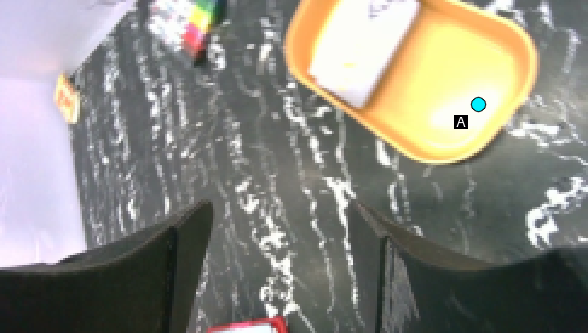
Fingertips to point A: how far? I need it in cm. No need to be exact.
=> 18 cm
